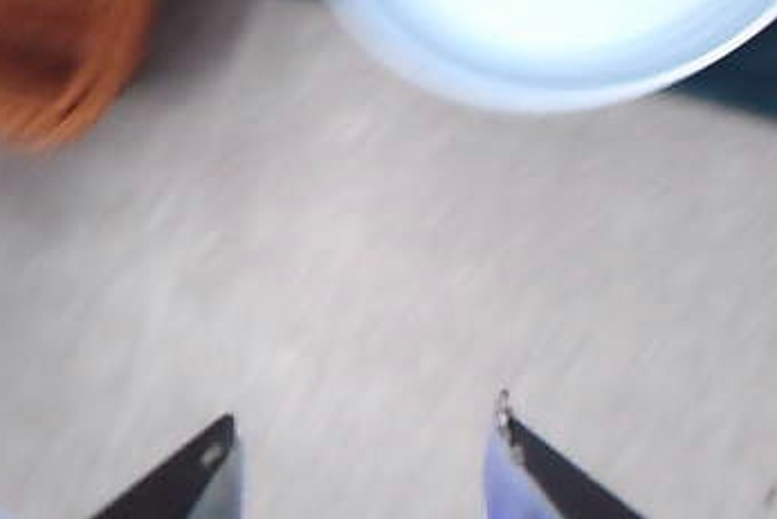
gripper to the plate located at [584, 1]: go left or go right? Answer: right
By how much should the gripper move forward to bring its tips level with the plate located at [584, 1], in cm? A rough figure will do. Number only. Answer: 28
